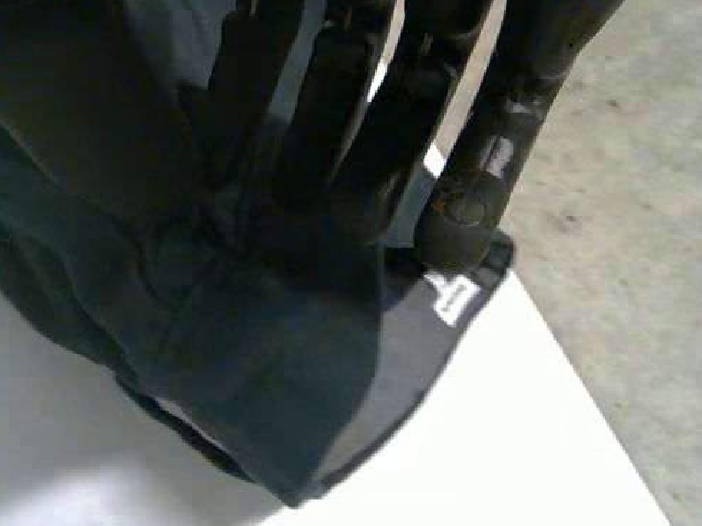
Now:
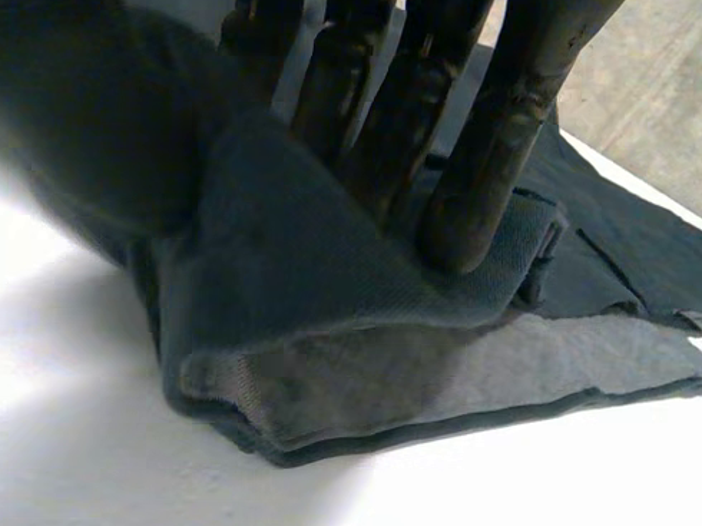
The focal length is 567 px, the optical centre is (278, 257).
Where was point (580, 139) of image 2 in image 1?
hidden
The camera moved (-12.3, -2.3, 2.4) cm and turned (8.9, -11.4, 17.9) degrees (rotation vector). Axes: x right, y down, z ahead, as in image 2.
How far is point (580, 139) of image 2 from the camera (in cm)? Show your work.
In image 1: hidden, so can't triangulate
Depth ≈ 63.9 cm
